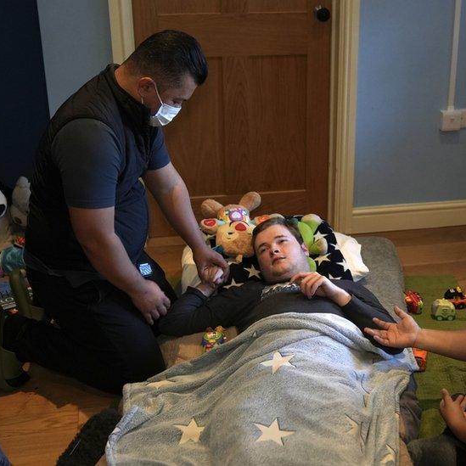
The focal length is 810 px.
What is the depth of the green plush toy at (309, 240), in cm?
282.0
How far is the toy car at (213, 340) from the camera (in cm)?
242.6
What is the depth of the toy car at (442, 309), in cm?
289.3
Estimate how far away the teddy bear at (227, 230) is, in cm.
291.8
